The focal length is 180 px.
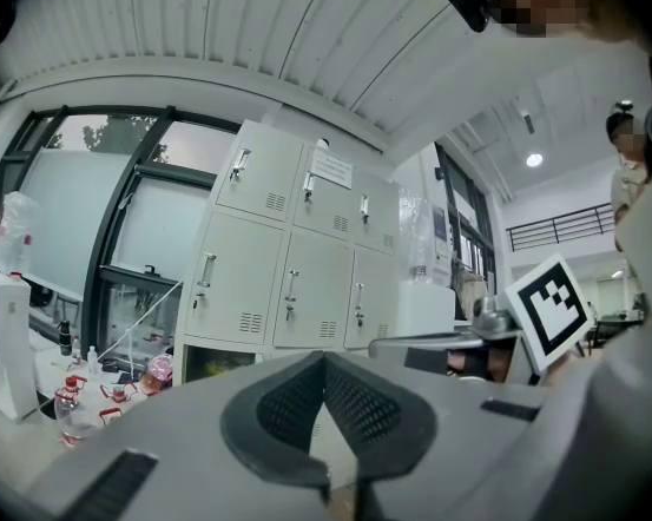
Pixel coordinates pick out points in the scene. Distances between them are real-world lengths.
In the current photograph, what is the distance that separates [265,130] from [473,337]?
95.0cm

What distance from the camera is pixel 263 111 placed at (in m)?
1.250

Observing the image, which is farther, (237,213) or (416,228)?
(416,228)

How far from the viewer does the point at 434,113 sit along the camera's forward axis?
113.1 centimetres

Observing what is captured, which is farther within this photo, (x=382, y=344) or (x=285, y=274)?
(x=285, y=274)

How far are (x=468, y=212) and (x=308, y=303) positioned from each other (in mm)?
4580

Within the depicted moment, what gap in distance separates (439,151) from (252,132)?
173.18 inches

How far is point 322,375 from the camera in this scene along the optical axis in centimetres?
9.8

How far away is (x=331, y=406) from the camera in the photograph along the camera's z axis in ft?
0.291

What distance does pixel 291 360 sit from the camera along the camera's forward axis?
0.308 feet

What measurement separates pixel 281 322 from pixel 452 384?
23.72 inches

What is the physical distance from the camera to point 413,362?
12.8 centimetres

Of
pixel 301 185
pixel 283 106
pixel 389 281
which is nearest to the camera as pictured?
pixel 301 185

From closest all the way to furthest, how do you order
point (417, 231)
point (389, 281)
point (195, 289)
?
point (195, 289) < point (389, 281) < point (417, 231)

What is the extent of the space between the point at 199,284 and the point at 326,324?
0.474 meters

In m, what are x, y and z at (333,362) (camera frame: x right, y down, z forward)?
(0.004, 0.060, 0.095)

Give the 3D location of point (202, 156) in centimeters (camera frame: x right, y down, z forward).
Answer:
(-107.0, -91.7, 123.4)

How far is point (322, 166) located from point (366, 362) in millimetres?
851

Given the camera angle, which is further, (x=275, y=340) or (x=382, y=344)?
(x=275, y=340)

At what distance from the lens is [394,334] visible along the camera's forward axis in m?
0.825

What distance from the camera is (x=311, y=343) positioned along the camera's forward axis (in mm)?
633

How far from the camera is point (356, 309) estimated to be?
0.743m

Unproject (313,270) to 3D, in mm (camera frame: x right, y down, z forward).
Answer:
(-50, 39, 681)
